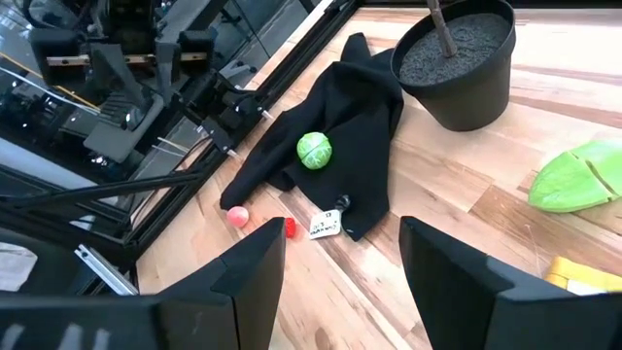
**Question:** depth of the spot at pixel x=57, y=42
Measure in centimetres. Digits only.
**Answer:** 32.2

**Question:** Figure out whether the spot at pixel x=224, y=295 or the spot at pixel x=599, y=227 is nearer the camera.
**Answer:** spot at pixel x=224, y=295

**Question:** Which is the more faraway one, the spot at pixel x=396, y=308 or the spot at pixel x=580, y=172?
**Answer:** spot at pixel x=396, y=308

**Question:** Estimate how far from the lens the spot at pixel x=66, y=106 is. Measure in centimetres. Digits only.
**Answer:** 309.6

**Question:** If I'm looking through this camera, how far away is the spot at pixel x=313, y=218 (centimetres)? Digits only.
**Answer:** 42.9

